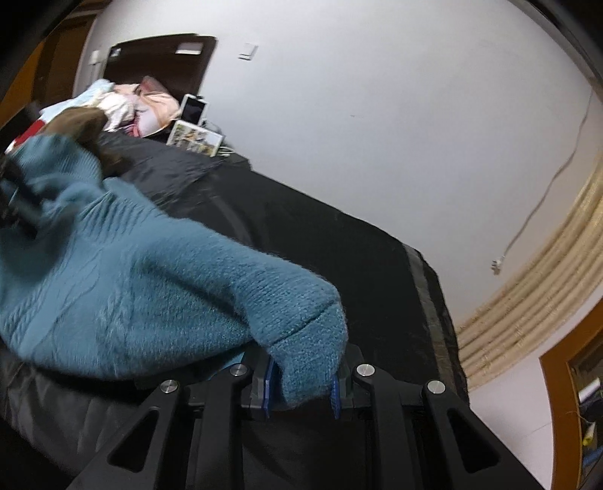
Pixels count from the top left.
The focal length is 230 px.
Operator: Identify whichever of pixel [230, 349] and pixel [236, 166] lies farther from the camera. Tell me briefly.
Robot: Pixel [236, 166] is more distant.
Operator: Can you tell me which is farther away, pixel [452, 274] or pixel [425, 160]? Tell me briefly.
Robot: Looks like pixel [452, 274].
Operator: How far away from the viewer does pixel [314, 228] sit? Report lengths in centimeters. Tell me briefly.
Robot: Its depth is about 44.0 centimeters.
